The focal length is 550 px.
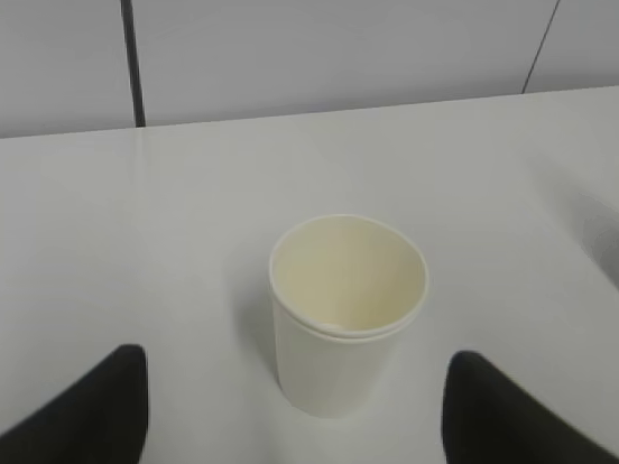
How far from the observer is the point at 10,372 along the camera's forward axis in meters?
0.289

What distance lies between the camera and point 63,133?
1.533 ft

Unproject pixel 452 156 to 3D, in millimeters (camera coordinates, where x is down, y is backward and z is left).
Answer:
(-65, -479, -123)

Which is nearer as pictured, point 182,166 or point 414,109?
point 182,166

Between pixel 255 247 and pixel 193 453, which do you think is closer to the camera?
pixel 193 453

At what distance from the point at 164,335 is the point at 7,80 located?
0.255 m

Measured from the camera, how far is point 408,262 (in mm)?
266

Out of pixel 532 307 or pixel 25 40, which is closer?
pixel 532 307

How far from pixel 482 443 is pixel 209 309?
0.250m

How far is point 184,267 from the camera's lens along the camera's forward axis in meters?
0.357

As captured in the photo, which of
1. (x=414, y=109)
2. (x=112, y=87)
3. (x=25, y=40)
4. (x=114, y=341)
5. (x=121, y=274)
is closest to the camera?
(x=114, y=341)

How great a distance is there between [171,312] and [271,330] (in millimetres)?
62

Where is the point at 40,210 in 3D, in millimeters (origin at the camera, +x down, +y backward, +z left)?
(-15, -383, 188)

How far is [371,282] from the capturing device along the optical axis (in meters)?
0.286

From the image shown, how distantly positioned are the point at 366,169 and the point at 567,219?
6.19 inches

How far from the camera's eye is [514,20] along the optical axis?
0.537m

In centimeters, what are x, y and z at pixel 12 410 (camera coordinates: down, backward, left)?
(8.9, -27.4, 14.8)

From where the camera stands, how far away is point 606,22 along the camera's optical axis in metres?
0.575

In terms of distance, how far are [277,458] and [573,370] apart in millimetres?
179

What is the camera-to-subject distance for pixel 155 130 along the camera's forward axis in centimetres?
47.1

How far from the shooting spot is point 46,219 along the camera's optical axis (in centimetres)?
37.7

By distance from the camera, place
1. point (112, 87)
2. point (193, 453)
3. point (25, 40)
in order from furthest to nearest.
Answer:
point (112, 87)
point (25, 40)
point (193, 453)

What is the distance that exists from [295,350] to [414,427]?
0.087 metres
